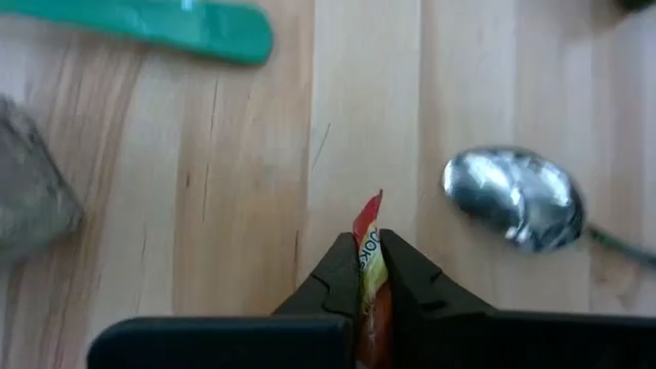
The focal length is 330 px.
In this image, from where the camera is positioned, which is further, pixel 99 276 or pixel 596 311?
pixel 596 311

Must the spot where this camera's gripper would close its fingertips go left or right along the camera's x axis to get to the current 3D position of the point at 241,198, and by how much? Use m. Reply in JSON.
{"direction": "left", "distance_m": 0.040}

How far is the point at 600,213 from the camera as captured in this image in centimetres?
15.3

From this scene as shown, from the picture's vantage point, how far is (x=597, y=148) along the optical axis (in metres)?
0.155

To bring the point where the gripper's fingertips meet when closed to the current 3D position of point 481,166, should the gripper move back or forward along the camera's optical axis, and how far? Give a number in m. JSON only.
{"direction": "forward", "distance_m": 0.022}

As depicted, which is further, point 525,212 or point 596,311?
point 596,311

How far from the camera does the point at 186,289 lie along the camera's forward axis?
10.6cm

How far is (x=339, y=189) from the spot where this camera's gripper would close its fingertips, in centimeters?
2.3

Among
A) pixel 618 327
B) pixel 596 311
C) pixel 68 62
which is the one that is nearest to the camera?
pixel 618 327

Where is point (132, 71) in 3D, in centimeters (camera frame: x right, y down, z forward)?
(-6.2, -3.7, 10.3)

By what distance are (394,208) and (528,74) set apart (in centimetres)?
8.8

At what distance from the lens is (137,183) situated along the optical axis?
10.3 centimetres

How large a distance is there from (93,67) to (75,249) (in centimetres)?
5.6

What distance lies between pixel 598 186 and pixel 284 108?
0.149 m

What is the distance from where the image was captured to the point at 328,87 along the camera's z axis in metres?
0.120

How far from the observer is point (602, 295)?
6.00 inches

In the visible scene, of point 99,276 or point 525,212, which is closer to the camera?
point 99,276

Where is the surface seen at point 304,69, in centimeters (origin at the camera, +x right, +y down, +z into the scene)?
(-0.9, -4.2, 11.8)

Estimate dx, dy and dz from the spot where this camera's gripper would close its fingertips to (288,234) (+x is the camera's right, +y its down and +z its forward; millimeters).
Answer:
(-25, -3, 6)

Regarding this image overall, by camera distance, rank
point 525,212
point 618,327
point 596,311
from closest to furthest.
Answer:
point 618,327 → point 525,212 → point 596,311

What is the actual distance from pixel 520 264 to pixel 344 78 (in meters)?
0.107

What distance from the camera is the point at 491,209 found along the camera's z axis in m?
0.129

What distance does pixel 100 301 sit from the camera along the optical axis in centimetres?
10.0

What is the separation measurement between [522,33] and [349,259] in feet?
0.435

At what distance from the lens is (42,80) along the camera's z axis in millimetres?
97

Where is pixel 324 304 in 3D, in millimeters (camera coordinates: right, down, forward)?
(-1, 22, 62)
